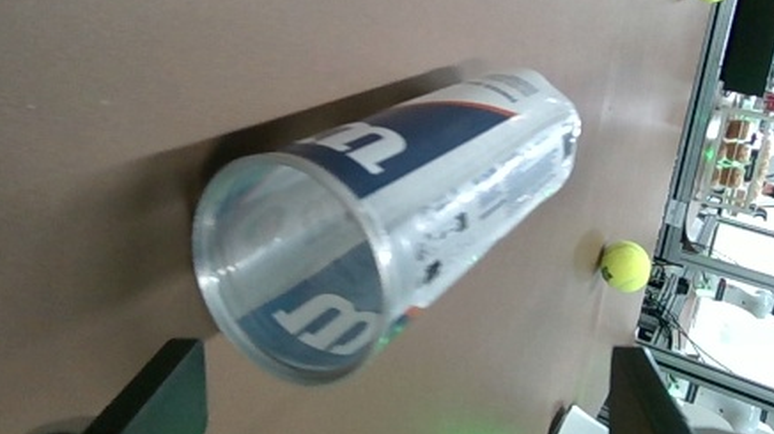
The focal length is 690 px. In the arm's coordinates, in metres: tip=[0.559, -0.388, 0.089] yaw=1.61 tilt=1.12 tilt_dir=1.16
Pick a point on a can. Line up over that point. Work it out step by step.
Can: pixel (330, 236)
Going straight down, the gripper lands at: (132, 265)
Error right in the image ≈ 0.046 m
Error up in the image ≈ -0.007 m, ignoring height (the point only appears above the landing spot because of the viewpoint)
Image right, in the arm's axes = (cos(yaw), sin(yaw)) = (cos(1.61), sin(1.61)) = (-0.039, 0.999)
Image up, in the arm's axes = (-sin(yaw), cos(yaw)) = (-0.999, -0.039)
Move = error right * image right + error up * image up = 0.046 * (-0.039, 0.999) + (-0.007) * (-0.999, -0.039) = (0.005, 0.046) m
New position = tip + move = (0.559, -0.388) + (0.005, 0.046) = (0.564, -0.342) m
Length of the move = sqrt(0.005^2 + 0.046^2) = 0.046 m
Lined up to begin with (within 0.02 m)? 0.046 >= 0.02, so no
